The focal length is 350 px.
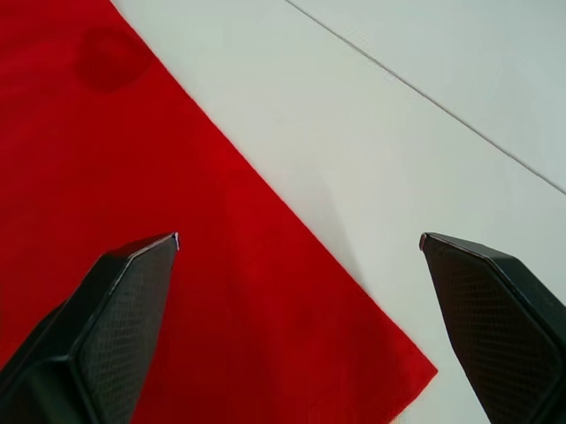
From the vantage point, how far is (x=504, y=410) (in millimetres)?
65

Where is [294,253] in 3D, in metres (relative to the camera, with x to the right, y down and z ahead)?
(0.004, 0.017, 0.134)

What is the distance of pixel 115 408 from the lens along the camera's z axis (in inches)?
2.45

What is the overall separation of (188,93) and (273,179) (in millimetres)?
73

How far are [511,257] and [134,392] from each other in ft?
0.27

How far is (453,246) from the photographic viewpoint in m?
0.08

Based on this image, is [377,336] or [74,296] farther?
[377,336]

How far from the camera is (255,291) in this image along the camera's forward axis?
12.1cm

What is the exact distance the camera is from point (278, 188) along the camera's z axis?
5.99 inches

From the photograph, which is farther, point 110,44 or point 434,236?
point 110,44

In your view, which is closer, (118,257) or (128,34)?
(118,257)

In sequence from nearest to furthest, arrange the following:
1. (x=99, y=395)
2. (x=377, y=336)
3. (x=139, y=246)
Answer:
(x=99, y=395) < (x=139, y=246) < (x=377, y=336)

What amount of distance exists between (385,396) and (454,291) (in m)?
0.05

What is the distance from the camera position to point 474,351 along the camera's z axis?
0.07 meters

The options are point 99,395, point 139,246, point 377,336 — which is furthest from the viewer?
point 377,336

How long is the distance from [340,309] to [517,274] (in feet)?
0.22

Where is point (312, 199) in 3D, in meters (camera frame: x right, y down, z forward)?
(0.013, -0.005, 0.153)

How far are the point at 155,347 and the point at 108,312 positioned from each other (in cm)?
2.7

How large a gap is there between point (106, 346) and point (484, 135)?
0.689 feet

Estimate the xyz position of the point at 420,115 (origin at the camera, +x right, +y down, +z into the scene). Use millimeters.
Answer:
(78, -54, 196)

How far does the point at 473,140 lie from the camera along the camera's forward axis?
191mm

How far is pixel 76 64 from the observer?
0.18 meters

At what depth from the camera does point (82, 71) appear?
17.9cm
